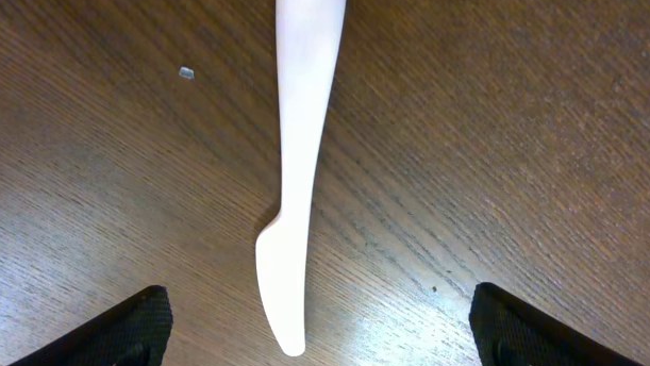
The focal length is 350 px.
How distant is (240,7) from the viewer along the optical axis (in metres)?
0.11

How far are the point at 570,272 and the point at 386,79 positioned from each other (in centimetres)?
11.9

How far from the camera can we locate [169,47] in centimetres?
12.0

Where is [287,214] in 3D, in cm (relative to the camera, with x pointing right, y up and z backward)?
(-1.5, -1.3, -14.4)

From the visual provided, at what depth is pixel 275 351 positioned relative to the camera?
18.1cm

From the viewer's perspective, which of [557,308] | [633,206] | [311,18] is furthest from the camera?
[557,308]

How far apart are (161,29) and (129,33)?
12mm

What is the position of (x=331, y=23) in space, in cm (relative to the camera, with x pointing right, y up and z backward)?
(0.2, 5.2, -11.3)

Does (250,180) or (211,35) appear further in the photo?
(250,180)

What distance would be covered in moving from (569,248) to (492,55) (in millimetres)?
91

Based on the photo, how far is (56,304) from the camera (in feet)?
0.57

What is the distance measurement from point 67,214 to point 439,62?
16.7 cm

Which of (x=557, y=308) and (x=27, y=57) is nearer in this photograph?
(x=27, y=57)

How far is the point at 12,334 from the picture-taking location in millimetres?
186

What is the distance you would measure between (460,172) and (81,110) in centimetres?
14.9

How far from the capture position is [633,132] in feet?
0.41

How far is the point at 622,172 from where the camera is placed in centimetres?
13.1

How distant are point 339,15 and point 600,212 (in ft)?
0.42

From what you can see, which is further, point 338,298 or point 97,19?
point 338,298

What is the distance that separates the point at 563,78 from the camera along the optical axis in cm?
11.8

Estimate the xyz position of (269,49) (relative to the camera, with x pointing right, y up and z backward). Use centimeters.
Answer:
(-1.9, 4.6, -11.9)

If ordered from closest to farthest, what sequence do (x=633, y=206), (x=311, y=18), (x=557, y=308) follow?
(x=311, y=18)
(x=633, y=206)
(x=557, y=308)

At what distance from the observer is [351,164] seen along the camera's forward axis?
0.14 metres
